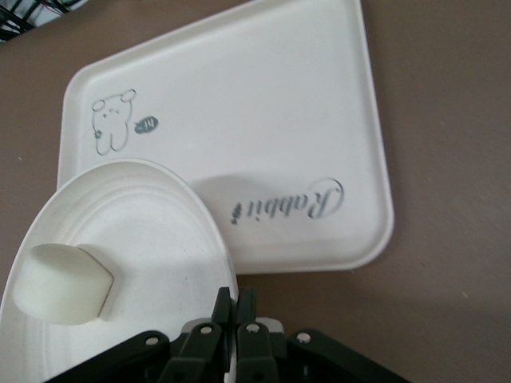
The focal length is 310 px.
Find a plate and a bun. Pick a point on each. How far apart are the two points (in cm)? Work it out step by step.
Plate: at (152, 231), depth ≈ 20.2 cm
Bun: at (62, 282), depth ≈ 18.8 cm
Offset in the image plane ≈ 5.9 cm
Depth offset = 20.2 − 18.8 = 1.4 cm
Straight-line distance = √(offset in the image plane² + depth offset²) = √(5.9² + 1.4²) = 6.1 cm
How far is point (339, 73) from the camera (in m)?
0.229
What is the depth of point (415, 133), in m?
0.206
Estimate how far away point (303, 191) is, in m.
0.223
